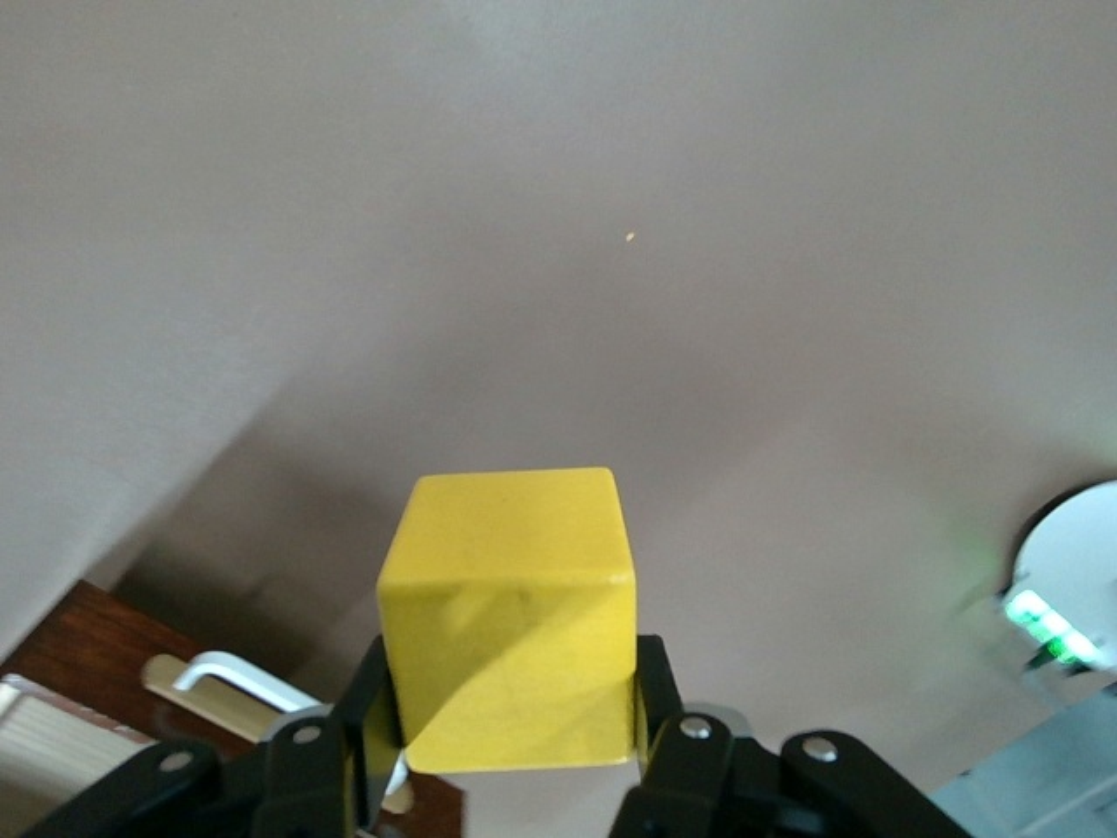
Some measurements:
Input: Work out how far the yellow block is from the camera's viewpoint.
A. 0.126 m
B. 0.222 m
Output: A
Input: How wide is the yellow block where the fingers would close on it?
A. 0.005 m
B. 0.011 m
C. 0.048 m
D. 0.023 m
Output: C
